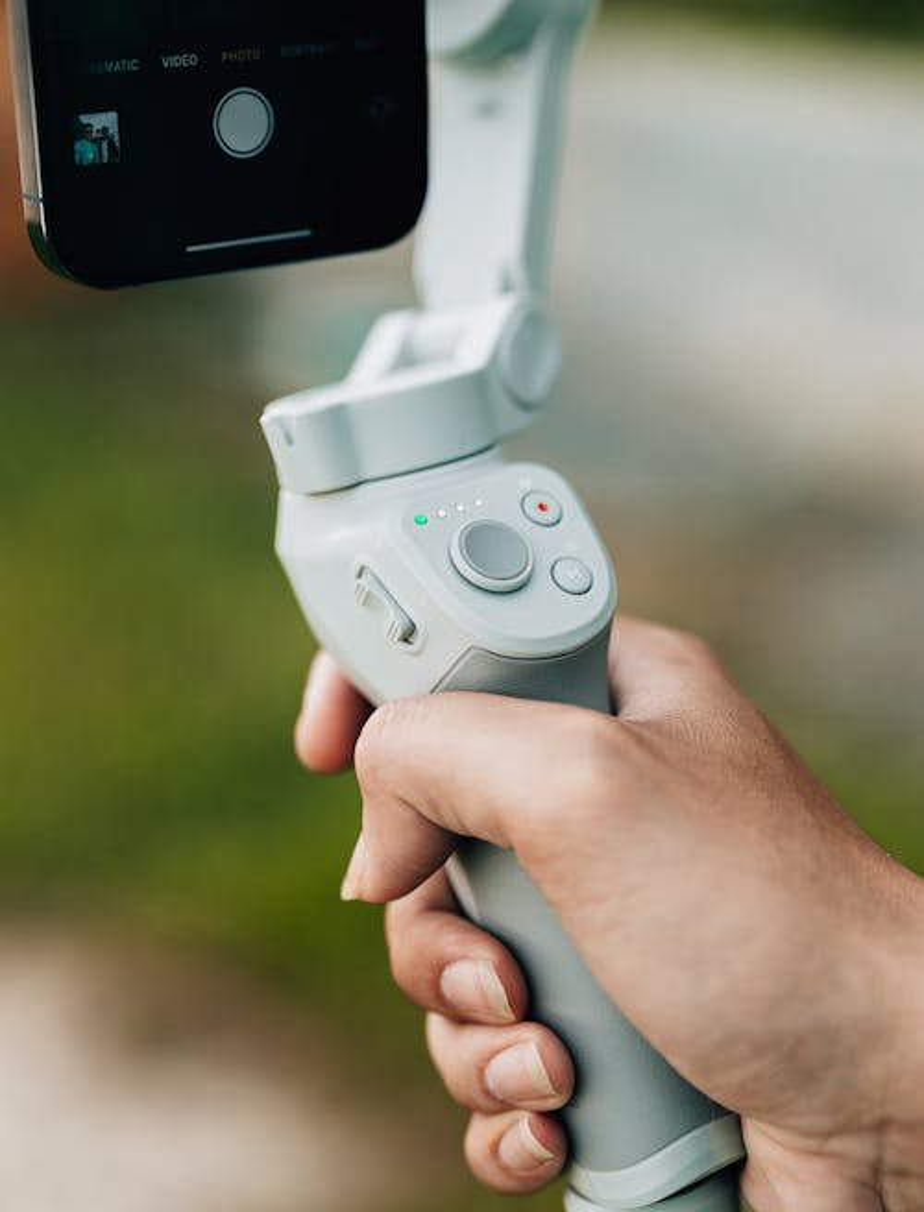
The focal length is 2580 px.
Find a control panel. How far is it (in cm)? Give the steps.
Pixel: (512, 555)
Edges: (411, 503), (610, 606)
Size in pixels = √((610 - 411)² + (606 - 503)²) = 224 px
Real size ≈ 4.2 cm
Depth = focal length × real size / size in pixels = 2580 × 4.2 / 224 = 48.4 cm
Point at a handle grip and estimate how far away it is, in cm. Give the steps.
Pixel: (608, 1054)
Edges: (481, 654), (664, 1209)
Size in pixels = √((664 - 481)² + (1209 - 654)²) = 584 px
Real size ≈ 11.1 cm
Depth = focal length × real size / size in pixels = 2580 × 11.1 / 584 = 49.0 cm
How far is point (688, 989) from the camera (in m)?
0.458
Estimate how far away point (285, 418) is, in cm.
48.6
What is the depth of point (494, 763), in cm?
45.7
